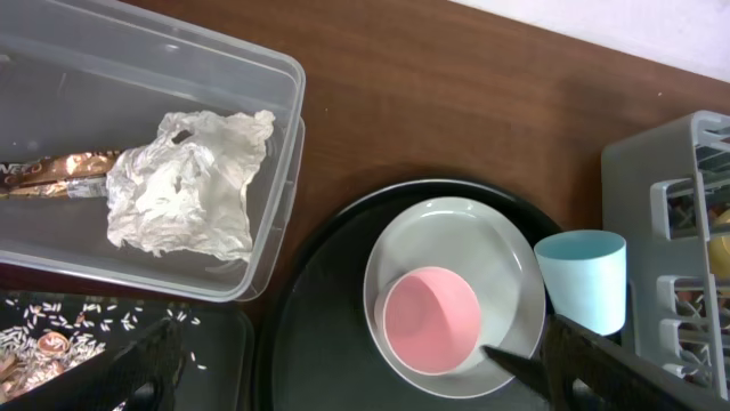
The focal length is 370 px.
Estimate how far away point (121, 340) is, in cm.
30.0
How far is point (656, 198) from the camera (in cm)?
38.2
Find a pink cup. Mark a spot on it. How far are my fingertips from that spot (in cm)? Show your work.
Where the fingertips would meet: pixel (362, 337), depth: about 9.5 cm
Pink cup: pixel (427, 304), depth: about 29.4 cm
Ahead = object depth - fingertip depth = 29.4 - 9.5 = 19.9 cm
Right of the fingertips: about 4.9 cm
Down from the fingertips: about 4.4 cm
Straight-line distance = sqrt(ahead^2 + right^2 + down^2) = sqrt(19.9^2 + 4.9^2 + 4.4^2) = 21.0 cm
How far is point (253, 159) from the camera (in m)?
0.336
